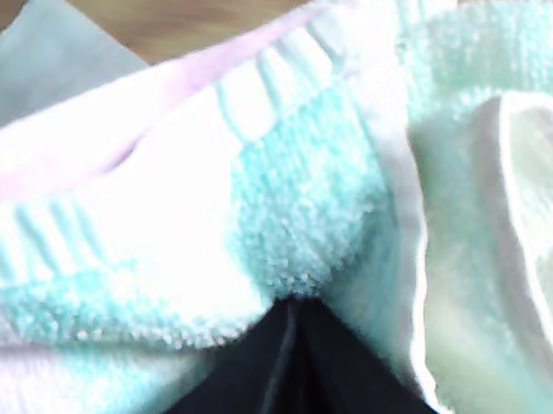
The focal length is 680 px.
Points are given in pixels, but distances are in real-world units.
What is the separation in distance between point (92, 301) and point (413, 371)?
52 millimetres

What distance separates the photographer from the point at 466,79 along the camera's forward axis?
0.378 feet

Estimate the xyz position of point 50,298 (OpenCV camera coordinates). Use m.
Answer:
(-0.036, 0.015, 0.112)

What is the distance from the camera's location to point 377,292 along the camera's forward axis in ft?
0.381

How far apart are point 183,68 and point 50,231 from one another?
3.6 centimetres

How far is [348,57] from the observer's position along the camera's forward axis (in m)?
0.113

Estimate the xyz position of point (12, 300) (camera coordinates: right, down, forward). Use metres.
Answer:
(-0.042, 0.015, 0.112)

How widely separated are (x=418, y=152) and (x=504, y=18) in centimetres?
2.6

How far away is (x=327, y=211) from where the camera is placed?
0.117 metres

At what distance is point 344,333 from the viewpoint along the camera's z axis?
0.113 metres

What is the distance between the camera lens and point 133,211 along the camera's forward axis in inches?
4.50

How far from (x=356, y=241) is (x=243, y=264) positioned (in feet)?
0.067

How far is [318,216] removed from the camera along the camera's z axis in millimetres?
117

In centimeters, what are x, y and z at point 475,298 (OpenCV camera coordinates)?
(3.2, 1.5, 11.1)

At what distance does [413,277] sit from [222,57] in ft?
0.165

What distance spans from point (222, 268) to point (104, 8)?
55mm

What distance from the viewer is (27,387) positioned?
114 mm

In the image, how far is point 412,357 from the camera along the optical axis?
107 millimetres
